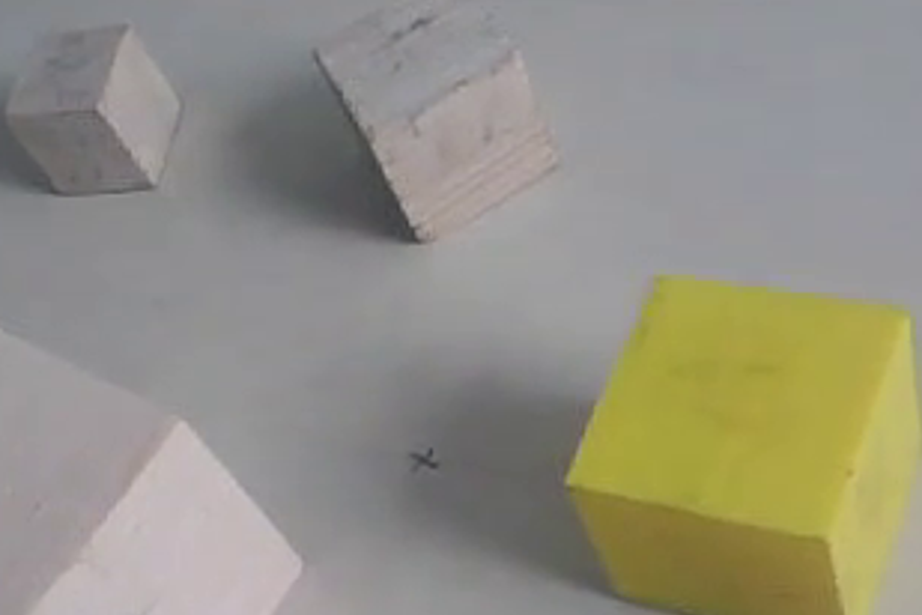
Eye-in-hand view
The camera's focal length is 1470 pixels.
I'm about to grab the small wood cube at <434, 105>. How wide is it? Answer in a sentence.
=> The span of the small wood cube at <434, 105> from edge to edge is 5 centimetres.
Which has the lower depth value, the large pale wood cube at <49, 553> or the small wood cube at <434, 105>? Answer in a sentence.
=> Between the large pale wood cube at <49, 553> and the small wood cube at <434, 105>, the one more in the foreground is the large pale wood cube.
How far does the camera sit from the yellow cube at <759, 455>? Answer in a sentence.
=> Measured from the camera, the yellow cube at <759, 455> is 31 centimetres away.
